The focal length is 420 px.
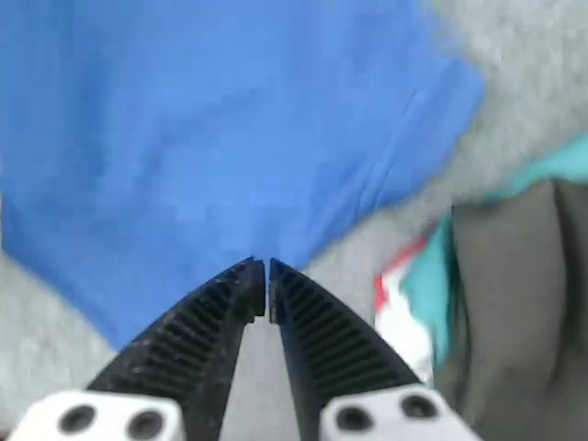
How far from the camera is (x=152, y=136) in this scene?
0.608 feet

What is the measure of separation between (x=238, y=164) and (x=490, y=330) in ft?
0.396

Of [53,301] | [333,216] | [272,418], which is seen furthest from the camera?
[272,418]

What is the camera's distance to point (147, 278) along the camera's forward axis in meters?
0.219

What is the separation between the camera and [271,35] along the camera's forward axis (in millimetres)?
173

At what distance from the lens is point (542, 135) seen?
191mm

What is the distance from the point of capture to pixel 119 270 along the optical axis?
8.59 inches

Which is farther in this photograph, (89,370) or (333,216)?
(89,370)

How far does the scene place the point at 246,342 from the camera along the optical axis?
235 mm

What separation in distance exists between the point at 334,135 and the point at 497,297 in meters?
0.094

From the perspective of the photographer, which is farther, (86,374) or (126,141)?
(86,374)

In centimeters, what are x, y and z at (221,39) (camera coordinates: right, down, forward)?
(-2.8, -7.3, 17.4)

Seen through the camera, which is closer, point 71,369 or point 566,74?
point 566,74

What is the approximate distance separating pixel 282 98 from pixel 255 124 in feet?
0.054

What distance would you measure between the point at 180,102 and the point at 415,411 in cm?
15.3

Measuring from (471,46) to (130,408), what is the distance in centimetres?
18.0

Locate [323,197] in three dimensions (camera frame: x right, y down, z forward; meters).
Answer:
(0.016, -0.008, 0.193)

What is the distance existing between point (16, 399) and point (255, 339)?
153 mm

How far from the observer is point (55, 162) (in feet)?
0.639

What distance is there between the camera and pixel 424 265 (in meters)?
0.170

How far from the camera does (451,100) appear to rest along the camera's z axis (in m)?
0.184

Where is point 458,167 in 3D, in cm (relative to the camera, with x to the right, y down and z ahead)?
(8.0, -2.2, 19.7)

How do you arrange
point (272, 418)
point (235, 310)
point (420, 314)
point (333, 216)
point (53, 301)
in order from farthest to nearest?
point (272, 418), point (53, 301), point (333, 216), point (420, 314), point (235, 310)
